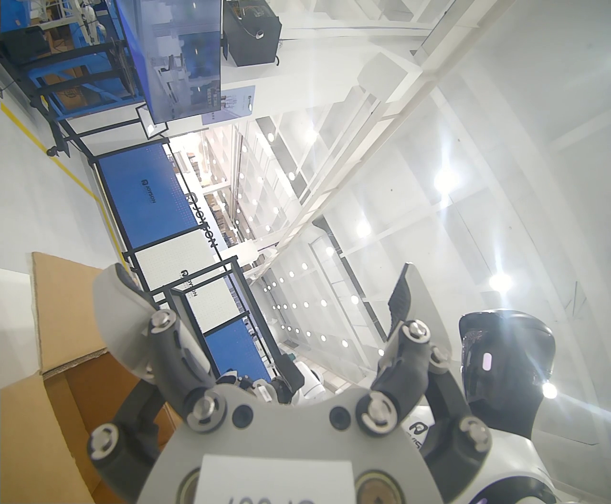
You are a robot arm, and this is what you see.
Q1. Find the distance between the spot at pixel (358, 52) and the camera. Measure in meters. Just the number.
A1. 3.513

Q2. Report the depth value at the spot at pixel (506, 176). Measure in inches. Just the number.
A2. 151.8

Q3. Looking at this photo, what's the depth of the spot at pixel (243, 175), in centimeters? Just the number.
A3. 660.6

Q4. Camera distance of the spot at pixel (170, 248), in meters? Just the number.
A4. 3.004

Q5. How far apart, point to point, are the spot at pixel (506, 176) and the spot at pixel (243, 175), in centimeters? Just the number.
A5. 599.3

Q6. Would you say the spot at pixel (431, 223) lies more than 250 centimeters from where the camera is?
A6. Yes.

